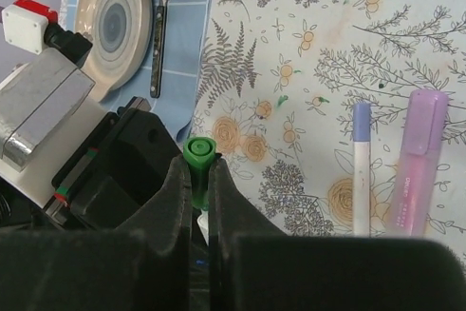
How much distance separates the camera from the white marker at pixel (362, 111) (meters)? Depth: 0.289 m.
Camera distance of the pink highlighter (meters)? The camera is 0.251 m from the pink highlighter.
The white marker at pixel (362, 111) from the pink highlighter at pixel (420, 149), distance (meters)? ~0.052 m
